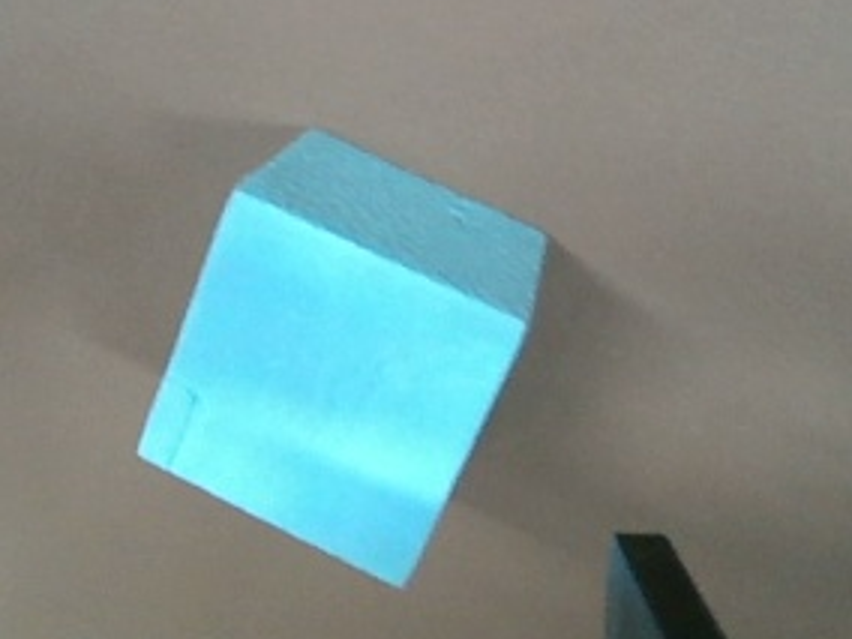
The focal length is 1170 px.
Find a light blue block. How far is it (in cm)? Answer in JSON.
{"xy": [361, 304], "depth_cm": 21.1}
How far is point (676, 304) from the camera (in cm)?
25.7
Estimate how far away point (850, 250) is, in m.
0.246
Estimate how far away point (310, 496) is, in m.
0.222
